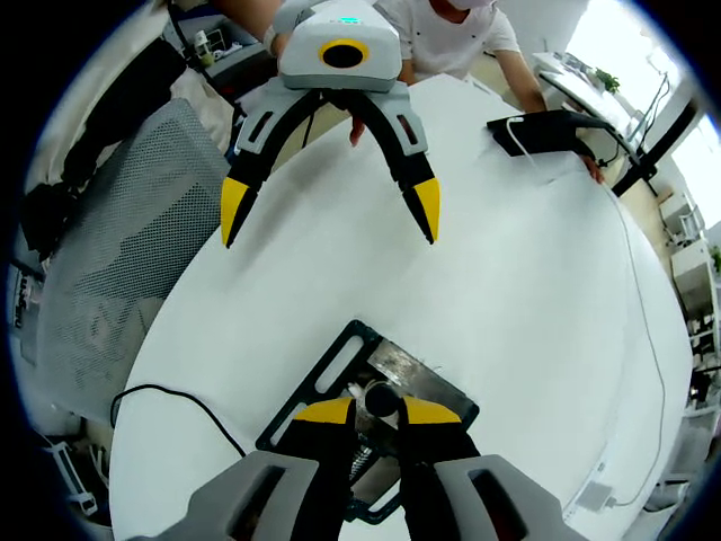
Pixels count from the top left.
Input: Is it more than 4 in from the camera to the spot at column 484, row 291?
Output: yes
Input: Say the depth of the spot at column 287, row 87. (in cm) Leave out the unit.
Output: 11.2
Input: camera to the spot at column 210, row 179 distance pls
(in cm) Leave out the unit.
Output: 20.8
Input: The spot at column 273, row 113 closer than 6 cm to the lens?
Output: no
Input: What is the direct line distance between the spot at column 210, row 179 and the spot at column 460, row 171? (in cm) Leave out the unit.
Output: 29.3
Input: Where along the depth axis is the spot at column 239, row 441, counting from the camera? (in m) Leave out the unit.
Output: 0.161
